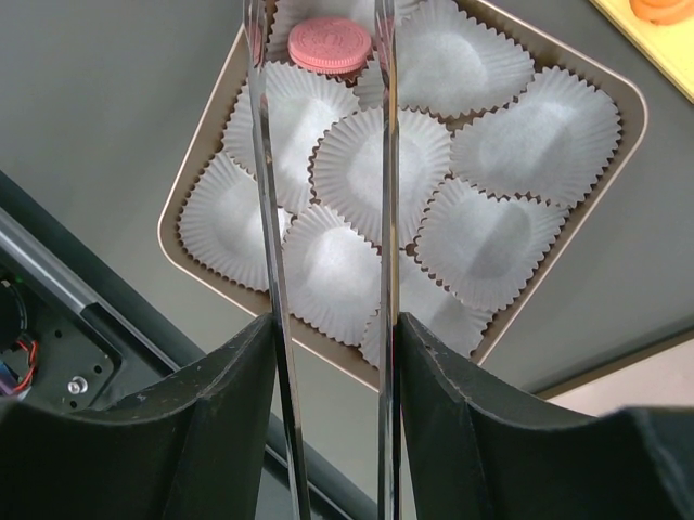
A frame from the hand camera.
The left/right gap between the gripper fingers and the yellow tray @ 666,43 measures seventeen centimetres right.
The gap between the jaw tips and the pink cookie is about fifteen centimetres.
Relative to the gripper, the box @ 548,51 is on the right.
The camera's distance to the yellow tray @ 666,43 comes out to twenty-one centimetres.
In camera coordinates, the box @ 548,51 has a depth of twenty centimetres.
